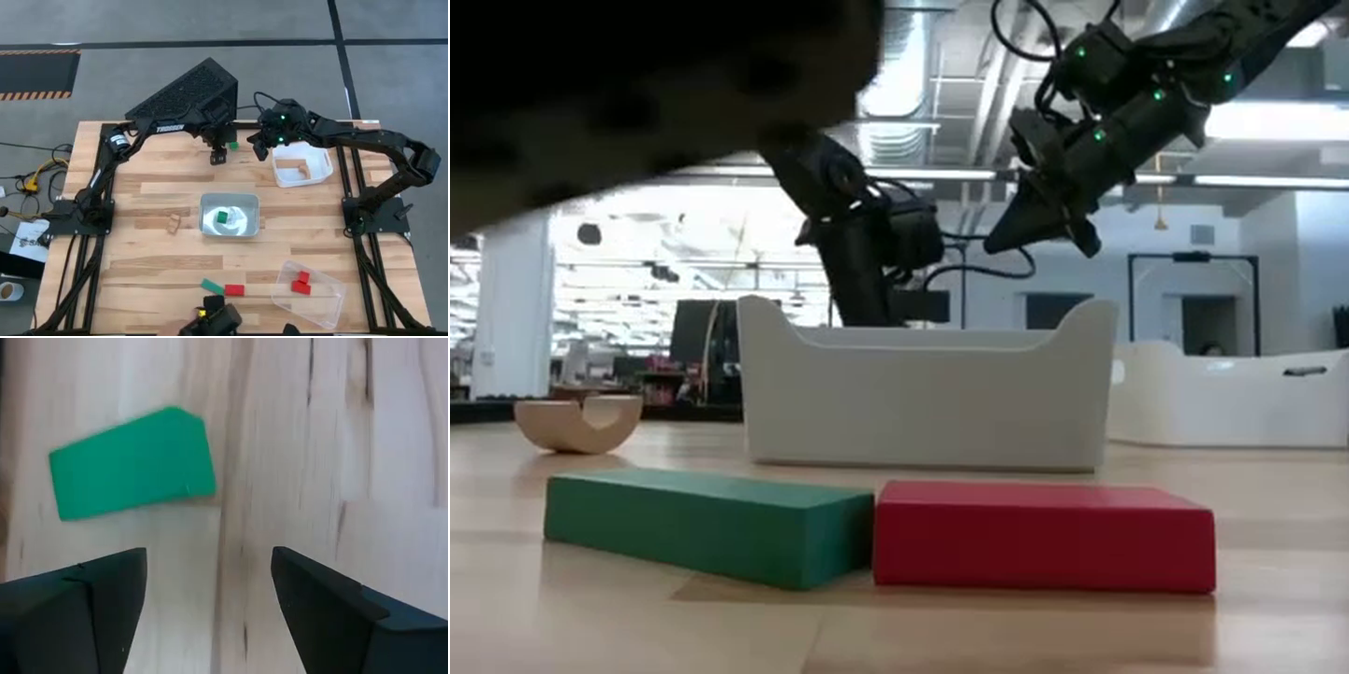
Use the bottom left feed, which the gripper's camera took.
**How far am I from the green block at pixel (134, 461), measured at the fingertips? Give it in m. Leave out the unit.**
0.045

